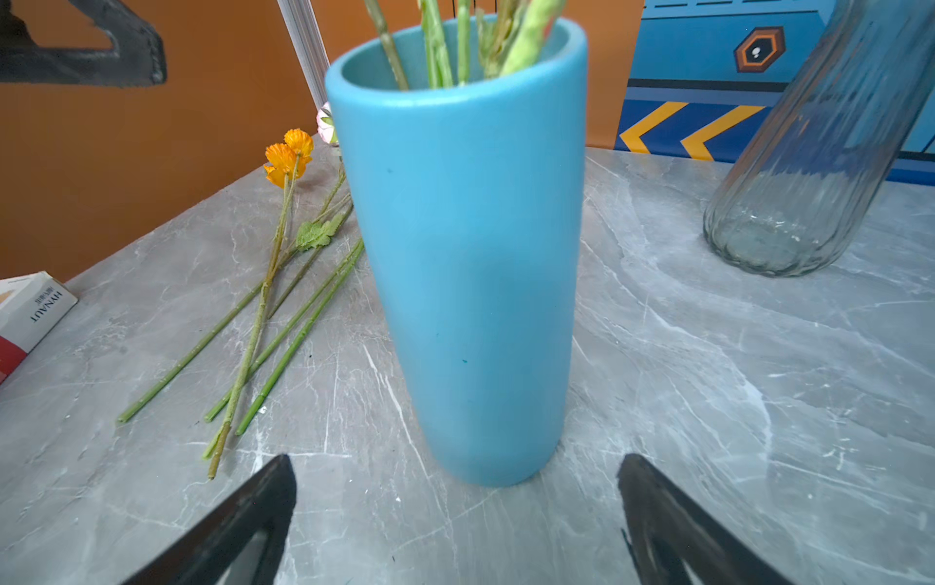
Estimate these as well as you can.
If the blue vase at pixel [465, 161] is dragged toward the green stem at pixel [254, 407], which side of the blue vase at pixel [465, 161] trails, left or right? right
After mirroring the image horizontally, which of the two has the smaller x coordinate, the blue vase at pixel [465, 161] or the green stem at pixel [254, 407]? the blue vase
Using a heat-style depth colormap where near is light and far is dark, would the blue vase at pixel [465, 161] or the green stem at pixel [254, 407] be the darker patch? Answer the blue vase at pixel [465, 161] or the green stem at pixel [254, 407]. the green stem
Making a collage where they overlap and the real depth order is kept, which of the green stem at pixel [254, 407] or the blue vase at pixel [465, 161] goes in front? the blue vase
